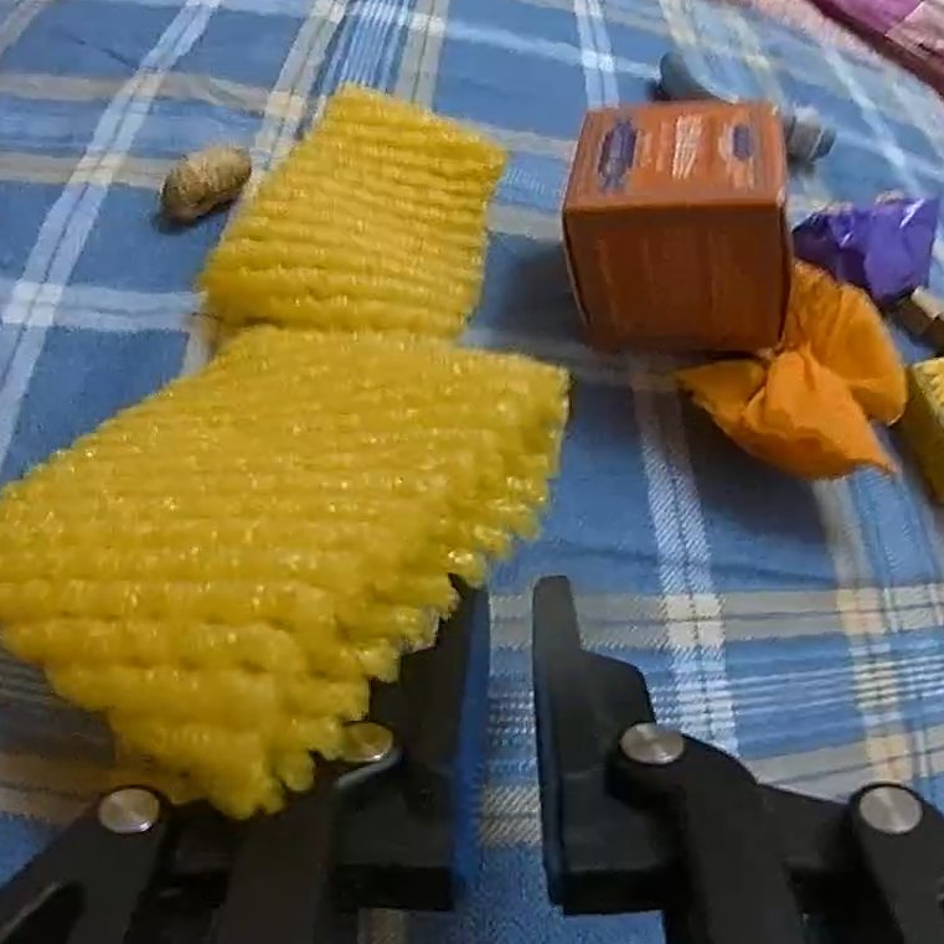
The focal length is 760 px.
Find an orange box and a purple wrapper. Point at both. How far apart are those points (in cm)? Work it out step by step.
Orange box: at (675, 226), depth ≈ 15.4 cm
Purple wrapper: at (875, 248), depth ≈ 21.0 cm
Difference across the image ≈ 7.5 cm
Depth difference = 21.0 - 15.4 = 5.6 cm
Total distance = √(difference across the image² + depth difference²) = √(7.5² + 5.6²) = 9.4 cm
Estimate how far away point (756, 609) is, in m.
0.16
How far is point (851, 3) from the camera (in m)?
0.67
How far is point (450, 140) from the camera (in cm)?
19.2
